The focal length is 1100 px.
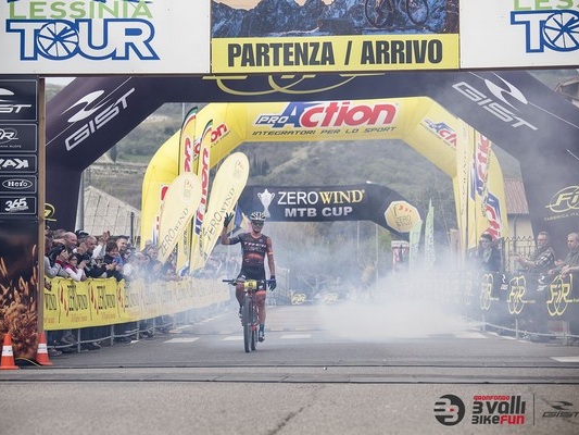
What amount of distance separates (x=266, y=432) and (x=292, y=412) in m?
1.07

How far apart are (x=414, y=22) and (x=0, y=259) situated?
598cm

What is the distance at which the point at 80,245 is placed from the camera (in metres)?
18.3

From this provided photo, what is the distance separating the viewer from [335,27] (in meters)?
13.8

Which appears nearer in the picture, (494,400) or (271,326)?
(494,400)

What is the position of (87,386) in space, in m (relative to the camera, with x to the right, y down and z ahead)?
(-2.01, 1.68, 10.96)

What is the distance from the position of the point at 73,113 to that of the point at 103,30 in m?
3.73

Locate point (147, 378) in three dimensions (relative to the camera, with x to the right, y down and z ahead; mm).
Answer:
(-1516, 1718, 11717)

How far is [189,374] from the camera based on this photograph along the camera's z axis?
1220 centimetres

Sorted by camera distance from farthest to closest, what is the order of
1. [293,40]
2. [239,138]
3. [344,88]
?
1. [239,138]
2. [344,88]
3. [293,40]

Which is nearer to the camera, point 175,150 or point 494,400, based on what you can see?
point 494,400

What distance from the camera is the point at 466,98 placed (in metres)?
17.2

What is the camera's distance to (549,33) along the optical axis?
13544mm

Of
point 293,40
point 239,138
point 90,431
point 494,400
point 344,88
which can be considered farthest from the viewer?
point 239,138

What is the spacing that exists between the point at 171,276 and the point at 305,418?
55.2 feet

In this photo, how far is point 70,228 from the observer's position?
1820 cm

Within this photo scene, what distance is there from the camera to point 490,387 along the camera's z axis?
10380mm

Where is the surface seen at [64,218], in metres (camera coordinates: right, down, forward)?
(-3.70, 0.01, 18.10)

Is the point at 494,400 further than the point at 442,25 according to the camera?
No

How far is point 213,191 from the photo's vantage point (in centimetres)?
2743

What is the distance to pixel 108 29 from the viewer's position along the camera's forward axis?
13.9m

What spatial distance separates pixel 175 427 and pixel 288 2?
23.9 ft

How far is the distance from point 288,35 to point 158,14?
167 cm
